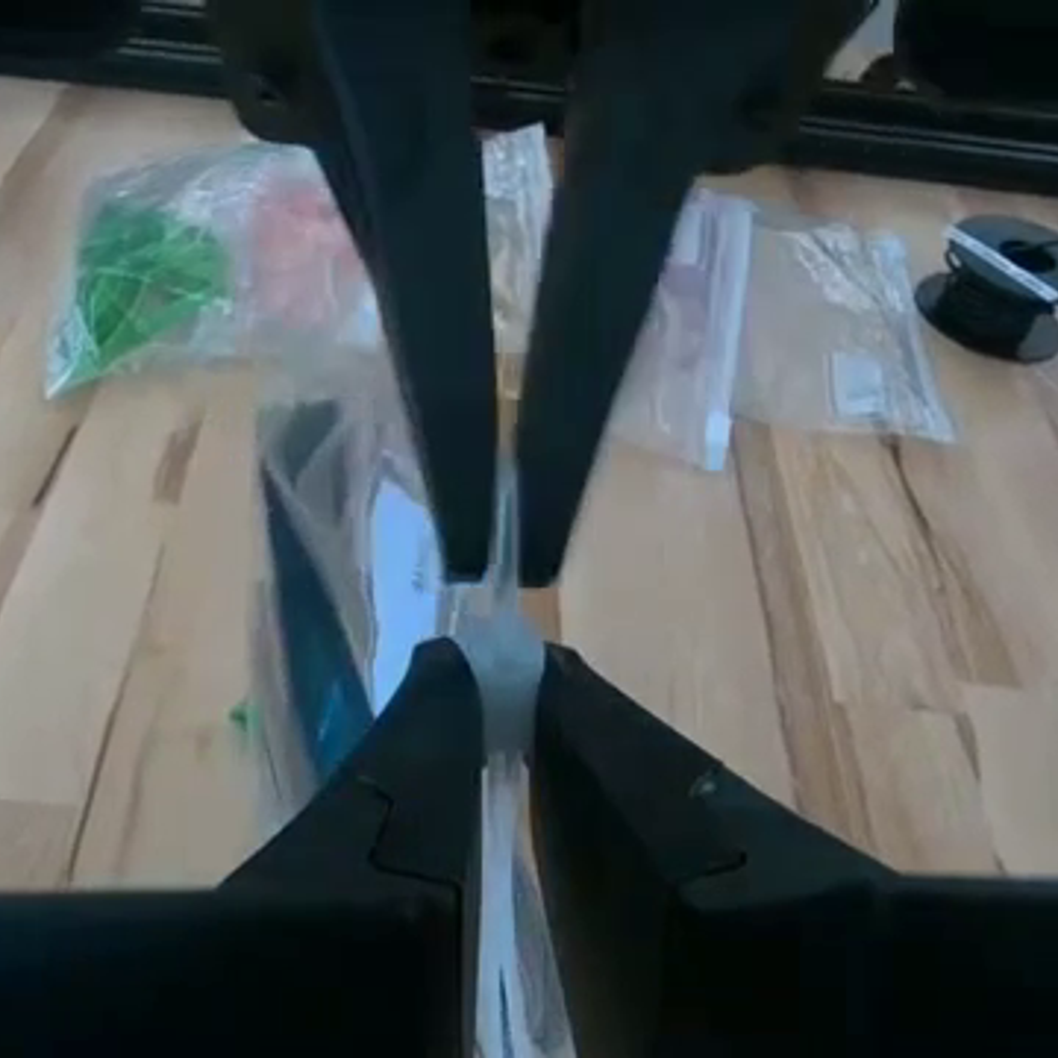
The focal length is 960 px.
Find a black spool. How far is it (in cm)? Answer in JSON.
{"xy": [988, 310], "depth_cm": 42.3}
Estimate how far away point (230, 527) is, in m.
0.329
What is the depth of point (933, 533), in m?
0.354
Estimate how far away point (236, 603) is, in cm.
30.8
